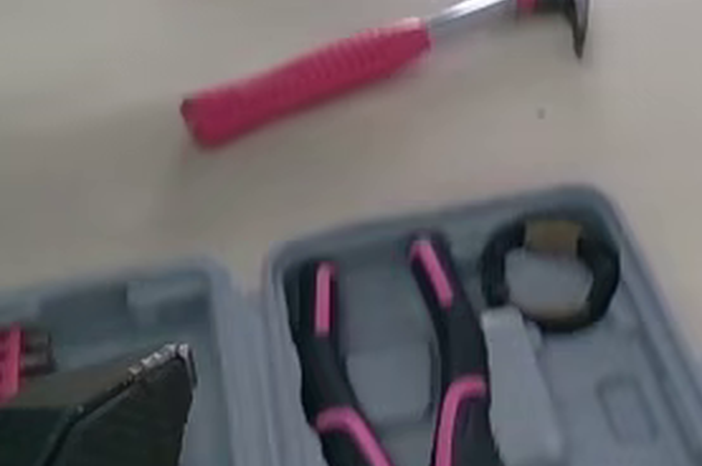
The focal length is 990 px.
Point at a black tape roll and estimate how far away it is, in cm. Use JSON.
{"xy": [563, 236], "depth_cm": 33.2}
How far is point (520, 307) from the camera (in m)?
0.315
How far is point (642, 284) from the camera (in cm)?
32.1
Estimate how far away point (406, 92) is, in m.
0.404
